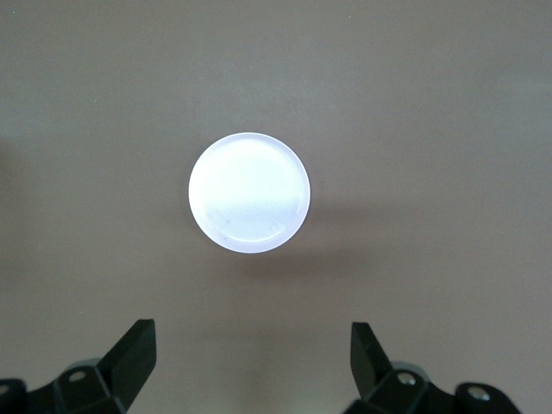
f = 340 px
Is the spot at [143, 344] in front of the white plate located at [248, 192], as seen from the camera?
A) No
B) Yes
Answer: B) Yes
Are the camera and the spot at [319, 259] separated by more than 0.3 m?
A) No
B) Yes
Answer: B) Yes
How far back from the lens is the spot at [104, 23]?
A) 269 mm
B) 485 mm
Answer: B) 485 mm
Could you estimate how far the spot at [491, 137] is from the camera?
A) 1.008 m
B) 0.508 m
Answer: B) 0.508 m
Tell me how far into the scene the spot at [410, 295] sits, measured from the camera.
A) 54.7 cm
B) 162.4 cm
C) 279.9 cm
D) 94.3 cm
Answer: A) 54.7 cm
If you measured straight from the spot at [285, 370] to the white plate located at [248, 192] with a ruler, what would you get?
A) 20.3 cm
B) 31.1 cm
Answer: B) 31.1 cm
